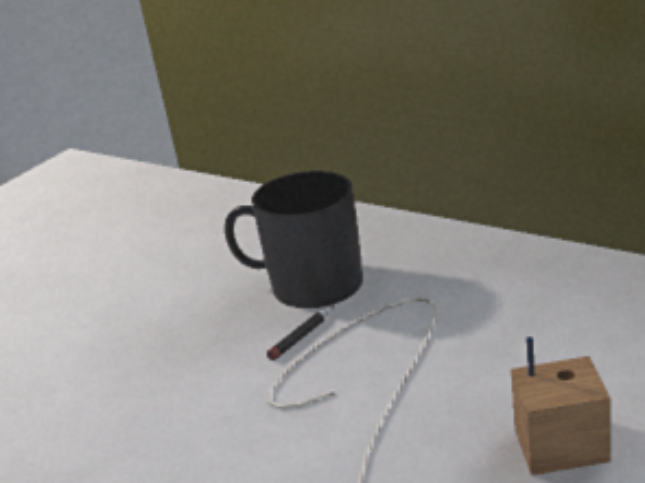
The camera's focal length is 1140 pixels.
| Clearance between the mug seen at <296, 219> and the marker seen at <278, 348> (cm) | 1.1 |
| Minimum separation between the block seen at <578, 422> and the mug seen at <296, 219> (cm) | 27.5 |
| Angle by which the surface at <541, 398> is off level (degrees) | 2 |
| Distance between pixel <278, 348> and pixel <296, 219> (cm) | 12.3 |
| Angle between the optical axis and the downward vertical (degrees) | 63 |
